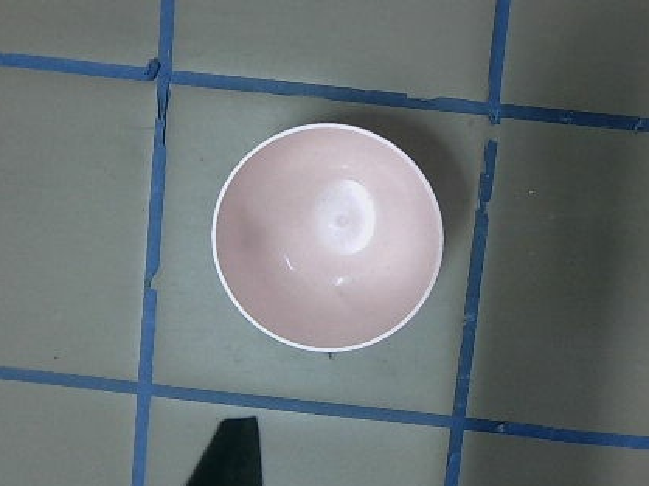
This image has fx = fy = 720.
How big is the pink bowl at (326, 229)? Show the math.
True span ≈ 14.8 cm
Edge pixels: (213, 237), (443, 237)
Span in the image = 443 - 213 = 230 px
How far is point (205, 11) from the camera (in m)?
0.512
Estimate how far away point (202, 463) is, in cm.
12.6
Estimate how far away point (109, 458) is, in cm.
55.2
